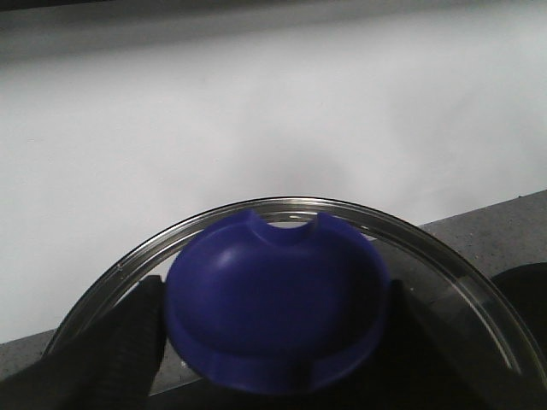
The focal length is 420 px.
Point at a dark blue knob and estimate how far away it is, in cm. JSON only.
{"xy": [276, 309], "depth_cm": 11.8}
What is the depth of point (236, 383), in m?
0.096
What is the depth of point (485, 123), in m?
0.470
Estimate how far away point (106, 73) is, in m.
0.299
